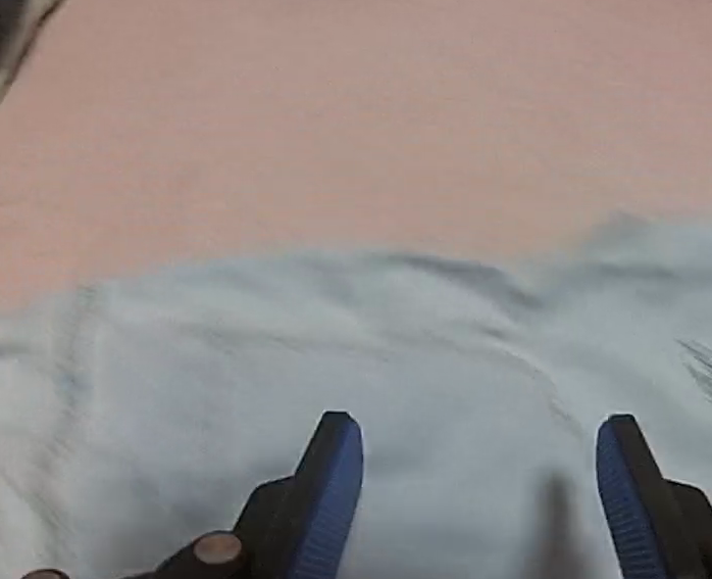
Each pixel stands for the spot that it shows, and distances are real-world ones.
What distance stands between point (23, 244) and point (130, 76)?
11.3cm

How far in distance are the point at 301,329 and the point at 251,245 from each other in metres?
0.038

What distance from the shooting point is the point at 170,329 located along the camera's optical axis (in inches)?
7.00

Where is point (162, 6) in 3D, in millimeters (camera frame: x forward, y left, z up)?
(332, 120, 161)

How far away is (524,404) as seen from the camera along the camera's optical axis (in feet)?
0.529

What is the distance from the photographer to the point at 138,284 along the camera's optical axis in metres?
0.189

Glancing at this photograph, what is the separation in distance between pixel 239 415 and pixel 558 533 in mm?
85

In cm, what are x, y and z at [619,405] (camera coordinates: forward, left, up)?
(15.9, -7.1, -3.2)

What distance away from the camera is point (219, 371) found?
0.555 ft

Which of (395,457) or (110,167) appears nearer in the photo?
(395,457)

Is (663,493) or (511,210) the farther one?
(511,210)

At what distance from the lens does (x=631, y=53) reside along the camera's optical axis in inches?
12.30

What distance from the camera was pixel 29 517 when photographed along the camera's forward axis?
0.451 feet

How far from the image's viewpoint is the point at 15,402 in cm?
15.9

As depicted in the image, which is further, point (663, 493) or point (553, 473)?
point (553, 473)

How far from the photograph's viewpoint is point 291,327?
179 mm

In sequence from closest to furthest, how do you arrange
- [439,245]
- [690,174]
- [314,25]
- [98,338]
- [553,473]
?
[553,473], [98,338], [439,245], [690,174], [314,25]

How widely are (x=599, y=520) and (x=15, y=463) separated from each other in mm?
151

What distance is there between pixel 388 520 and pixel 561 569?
42mm

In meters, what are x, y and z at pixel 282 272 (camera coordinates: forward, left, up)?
(0.193, 0.023, 0.005)

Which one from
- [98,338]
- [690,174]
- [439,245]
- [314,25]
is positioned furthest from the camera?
[314,25]

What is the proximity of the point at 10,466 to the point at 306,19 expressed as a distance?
263 mm

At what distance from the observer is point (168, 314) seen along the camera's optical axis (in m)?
0.182
